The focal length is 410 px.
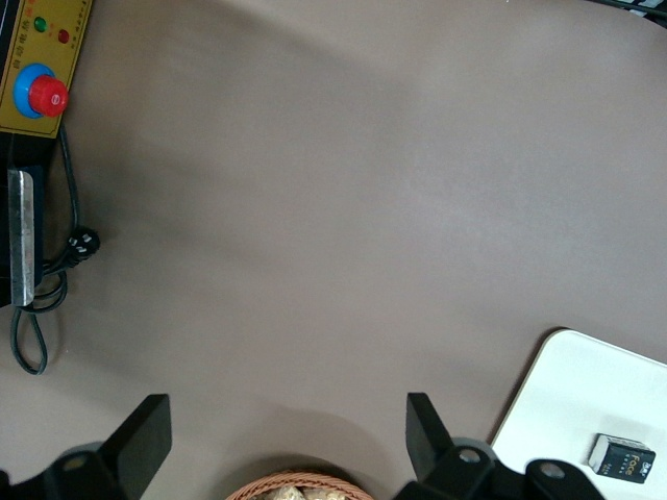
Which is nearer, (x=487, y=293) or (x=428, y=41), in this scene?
(x=428, y=41)

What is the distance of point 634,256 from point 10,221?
0.747m

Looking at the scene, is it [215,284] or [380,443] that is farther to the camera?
[380,443]

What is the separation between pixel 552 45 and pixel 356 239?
328 millimetres

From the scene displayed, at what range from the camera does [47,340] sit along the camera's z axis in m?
0.551

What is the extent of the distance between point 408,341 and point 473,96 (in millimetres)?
319

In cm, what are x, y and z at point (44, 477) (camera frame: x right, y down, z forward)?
(-6.6, 5.0, 9.2)

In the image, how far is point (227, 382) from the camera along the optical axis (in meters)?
0.552

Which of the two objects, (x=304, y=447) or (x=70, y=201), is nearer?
(x=70, y=201)

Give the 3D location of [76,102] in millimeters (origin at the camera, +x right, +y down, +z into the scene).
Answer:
(-316, -186, 488)

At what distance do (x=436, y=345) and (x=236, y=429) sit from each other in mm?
302

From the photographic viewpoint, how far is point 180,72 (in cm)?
48.3

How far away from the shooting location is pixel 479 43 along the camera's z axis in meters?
0.475

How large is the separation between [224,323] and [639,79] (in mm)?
599

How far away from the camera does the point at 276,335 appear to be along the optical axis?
1.772ft

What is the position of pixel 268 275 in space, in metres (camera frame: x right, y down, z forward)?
(-0.088, 0.026, 0.525)

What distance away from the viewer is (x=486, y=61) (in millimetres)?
479

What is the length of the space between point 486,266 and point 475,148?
15.0 centimetres

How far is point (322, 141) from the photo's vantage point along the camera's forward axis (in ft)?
1.631

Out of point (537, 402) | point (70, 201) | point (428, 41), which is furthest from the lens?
point (537, 402)

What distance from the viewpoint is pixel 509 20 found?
47.0 cm

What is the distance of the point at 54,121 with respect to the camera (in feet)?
1.565

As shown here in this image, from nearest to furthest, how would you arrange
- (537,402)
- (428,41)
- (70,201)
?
(428,41) < (70,201) < (537,402)
